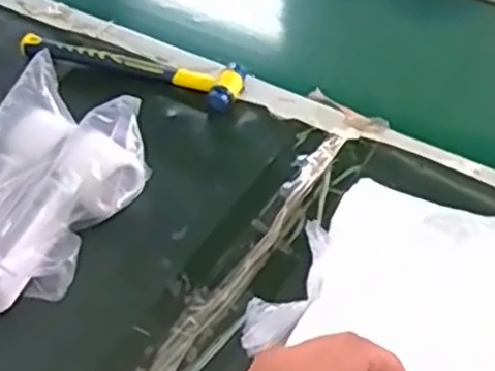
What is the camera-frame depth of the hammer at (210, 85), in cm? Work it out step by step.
Edge pixels: (20, 52), (244, 88)
Real span across the line of sight ≈ 23.5 cm
Span in the image = √((244 - 20)² + (88 - 52)²) = 227 px
Focal length ≈ 730 px
Depth = focal length × real span / span in the image = 730 × 23.5 / 227 = 75.6 cm
